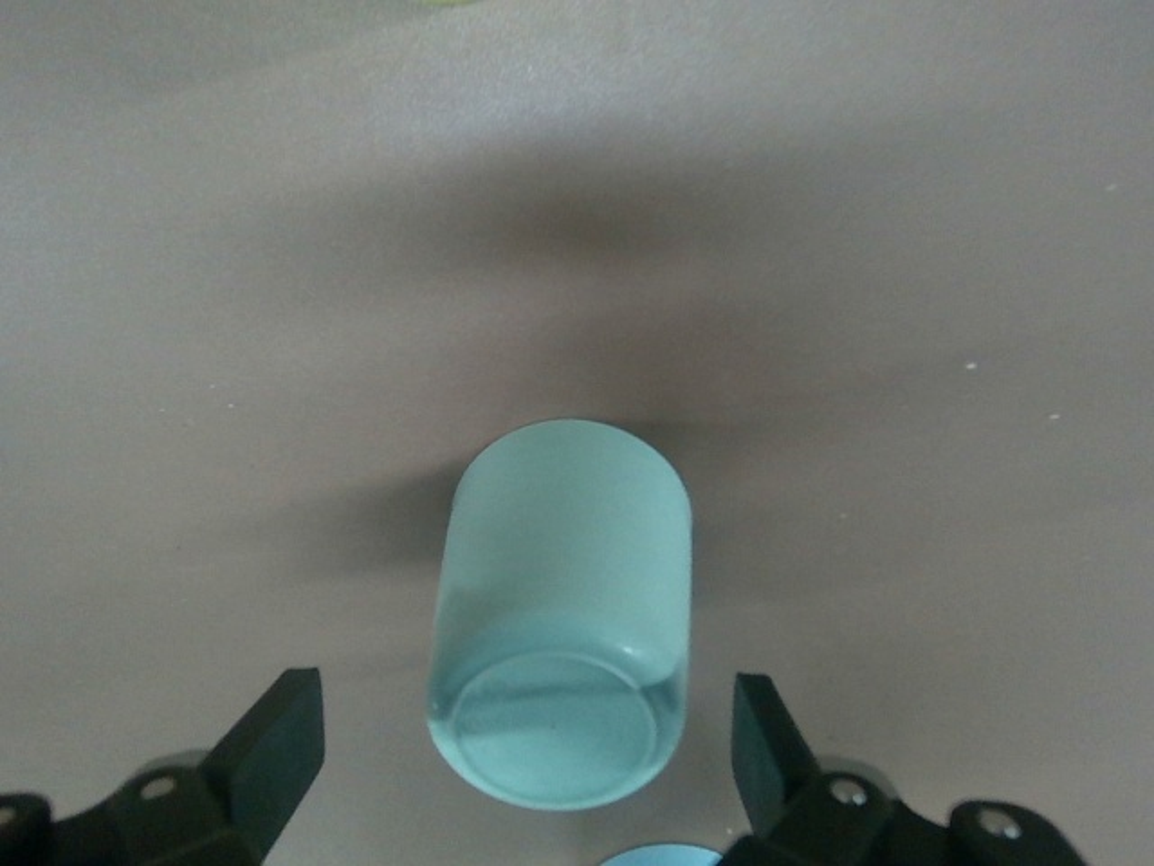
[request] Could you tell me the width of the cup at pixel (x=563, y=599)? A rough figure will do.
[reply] Approx. 6 cm
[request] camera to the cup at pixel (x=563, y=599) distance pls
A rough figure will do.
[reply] Approx. 14 cm
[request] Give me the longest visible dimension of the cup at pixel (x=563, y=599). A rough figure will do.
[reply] Approx. 10 cm
